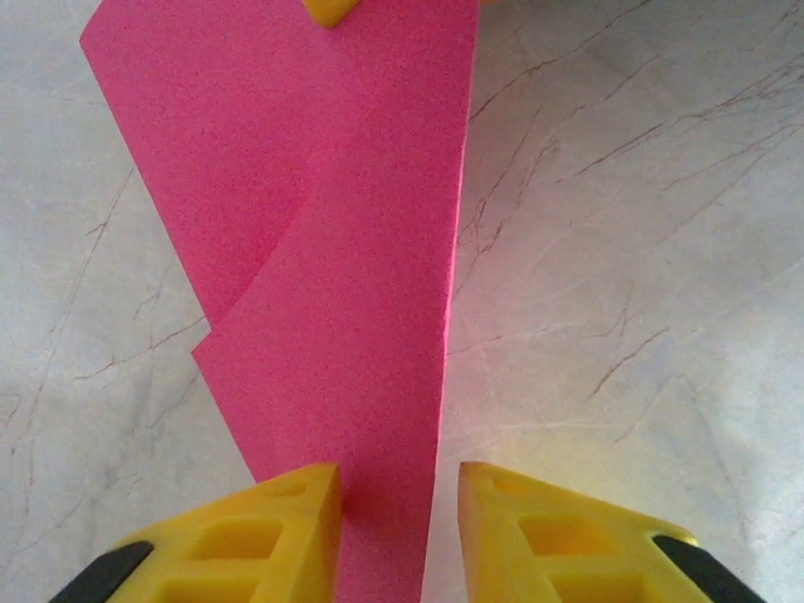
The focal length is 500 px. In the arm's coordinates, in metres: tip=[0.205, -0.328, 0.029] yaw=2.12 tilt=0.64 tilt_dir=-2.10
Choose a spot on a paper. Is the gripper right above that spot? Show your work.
Paper: at (297, 147)
Going straight down, the gripper lands at: (411, 480)
Error right in the picture ~ -0.027 m
Error up in the picture ~ 0.073 m
Picture right, in the arm's axes = (cos(yaw), sin(yaw)) = (cos(2.12), sin(2.12)) = (-0.522, 0.853)
Picture up, in the arm's axes = (-sin(yaw), cos(yaw)) = (-0.853, -0.522)
Move = error right * picture right + error up * picture up = -0.027 * (-0.522, 0.853) + 0.073 * (-0.853, -0.522) = (-0.048, -0.061) m
Goal = tip + move = (0.205, -0.328) + (-0.048, -0.061) = (0.157, -0.389) m
Distance to move = sqrt((-0.048)**2 + (-0.061)**2) = 0.078 m
Lined up (within 0.02 m)? 0.078 >= 0.02, so no
